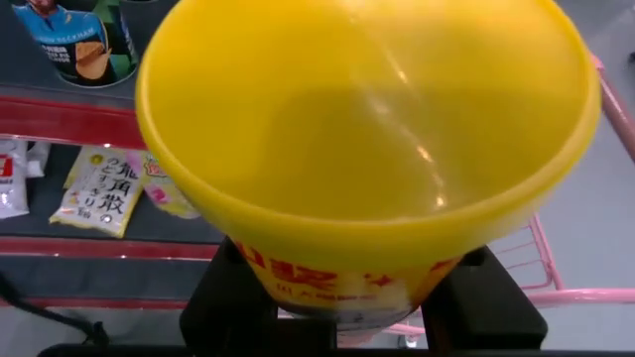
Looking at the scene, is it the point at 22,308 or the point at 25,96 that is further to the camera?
the point at 22,308

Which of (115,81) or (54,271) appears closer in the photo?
(115,81)

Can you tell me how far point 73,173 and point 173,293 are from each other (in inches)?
19.25

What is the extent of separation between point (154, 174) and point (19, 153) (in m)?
0.282

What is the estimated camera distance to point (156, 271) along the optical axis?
0.987 metres

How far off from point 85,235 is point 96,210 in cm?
5.1

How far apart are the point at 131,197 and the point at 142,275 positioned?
17.59 inches

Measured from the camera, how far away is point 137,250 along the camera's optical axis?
64.3 cm

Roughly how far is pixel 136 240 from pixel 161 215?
6.3 centimetres

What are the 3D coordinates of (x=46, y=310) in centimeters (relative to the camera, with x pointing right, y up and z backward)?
(-77.9, -38.0, -95.4)

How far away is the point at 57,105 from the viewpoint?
10.68 inches

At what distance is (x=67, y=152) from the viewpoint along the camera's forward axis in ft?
2.213

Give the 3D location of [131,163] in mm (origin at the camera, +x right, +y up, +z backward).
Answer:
(-314, 31, -562)

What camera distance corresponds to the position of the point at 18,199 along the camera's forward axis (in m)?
0.603

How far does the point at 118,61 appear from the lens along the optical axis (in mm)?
265

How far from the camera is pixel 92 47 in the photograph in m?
0.243

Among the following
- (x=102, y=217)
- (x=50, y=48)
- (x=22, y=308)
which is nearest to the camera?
(x=50, y=48)

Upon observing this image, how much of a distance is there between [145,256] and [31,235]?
19.6 centimetres

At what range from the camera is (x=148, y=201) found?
661 mm

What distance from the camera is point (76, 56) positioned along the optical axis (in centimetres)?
24.5

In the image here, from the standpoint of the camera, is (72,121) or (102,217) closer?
(72,121)

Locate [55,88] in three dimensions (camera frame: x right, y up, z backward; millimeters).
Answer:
(-215, 77, -271)

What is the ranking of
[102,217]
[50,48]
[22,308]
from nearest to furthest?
[50,48] < [102,217] < [22,308]
